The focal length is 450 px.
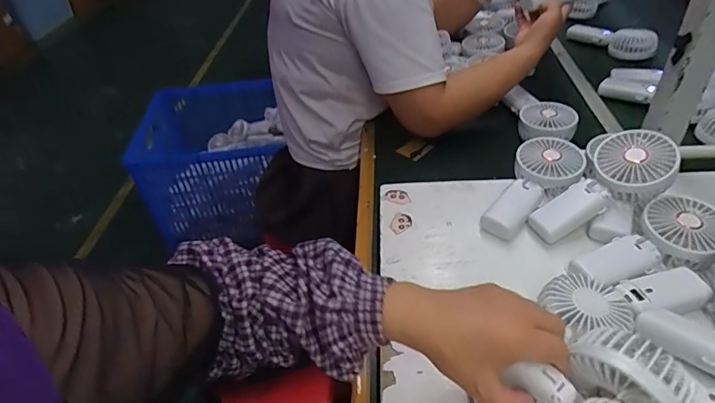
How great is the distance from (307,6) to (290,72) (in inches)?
5.57

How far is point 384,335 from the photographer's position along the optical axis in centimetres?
35.2

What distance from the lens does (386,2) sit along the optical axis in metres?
0.678

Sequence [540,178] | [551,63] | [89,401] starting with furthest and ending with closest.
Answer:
1. [551,63]
2. [540,178]
3. [89,401]

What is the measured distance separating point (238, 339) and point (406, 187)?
368 millimetres

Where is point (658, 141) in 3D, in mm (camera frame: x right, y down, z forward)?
(364, -73, 552)

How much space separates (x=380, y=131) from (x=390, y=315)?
53.4cm

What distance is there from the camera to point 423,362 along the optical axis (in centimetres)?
45.7

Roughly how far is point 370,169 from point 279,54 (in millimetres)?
272

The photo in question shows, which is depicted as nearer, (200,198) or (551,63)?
(551,63)

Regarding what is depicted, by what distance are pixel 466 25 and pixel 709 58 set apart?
0.592 meters

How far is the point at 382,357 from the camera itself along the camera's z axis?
0.464 meters

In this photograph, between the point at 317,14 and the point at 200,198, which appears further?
the point at 200,198

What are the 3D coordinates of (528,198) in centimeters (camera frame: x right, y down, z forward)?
(22.3, -0.5, 59.2)

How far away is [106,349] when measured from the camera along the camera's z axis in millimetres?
221

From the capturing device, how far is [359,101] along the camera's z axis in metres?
0.828

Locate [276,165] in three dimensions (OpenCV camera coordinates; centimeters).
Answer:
(-22.0, -9.9, 124.0)

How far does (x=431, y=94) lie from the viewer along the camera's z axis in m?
0.730

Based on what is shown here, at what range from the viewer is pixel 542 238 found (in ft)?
1.852

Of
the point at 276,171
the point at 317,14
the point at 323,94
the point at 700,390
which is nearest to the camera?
the point at 700,390

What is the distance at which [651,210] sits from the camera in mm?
543

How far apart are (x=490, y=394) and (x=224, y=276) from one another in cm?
22.6

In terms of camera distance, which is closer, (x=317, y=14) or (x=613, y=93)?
(x=317, y=14)
